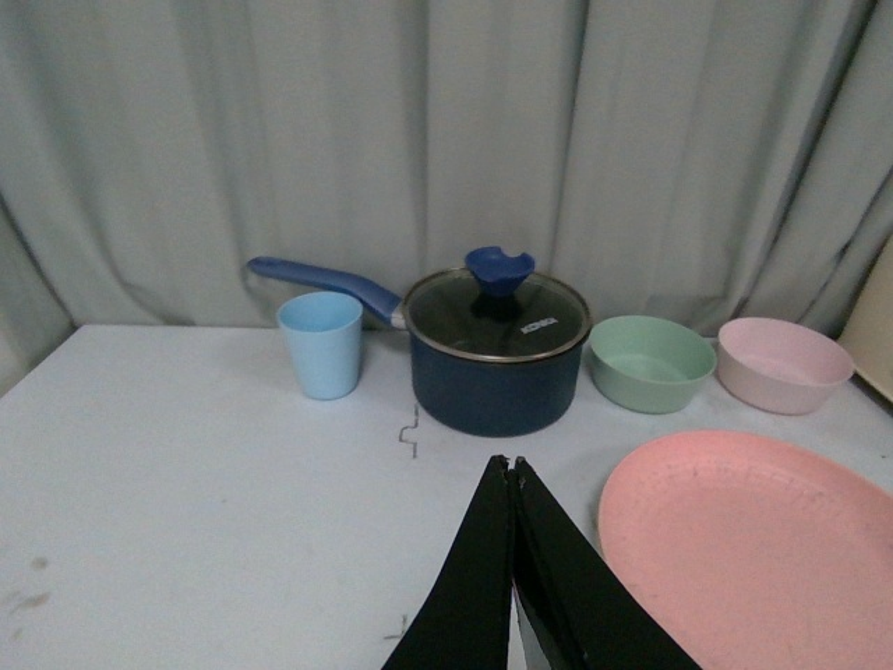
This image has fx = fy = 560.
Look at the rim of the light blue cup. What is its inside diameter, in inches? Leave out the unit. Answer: 2.7
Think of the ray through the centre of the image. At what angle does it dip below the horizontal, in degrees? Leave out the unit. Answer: 32
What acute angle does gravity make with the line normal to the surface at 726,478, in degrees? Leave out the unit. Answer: 20
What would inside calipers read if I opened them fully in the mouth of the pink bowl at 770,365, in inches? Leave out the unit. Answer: 4.5
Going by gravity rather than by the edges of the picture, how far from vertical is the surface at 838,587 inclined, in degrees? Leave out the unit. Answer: 87
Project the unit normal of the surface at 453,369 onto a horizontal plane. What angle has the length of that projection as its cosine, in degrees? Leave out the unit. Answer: 7
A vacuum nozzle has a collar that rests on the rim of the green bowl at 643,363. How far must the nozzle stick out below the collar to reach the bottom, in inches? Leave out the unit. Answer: 1.7
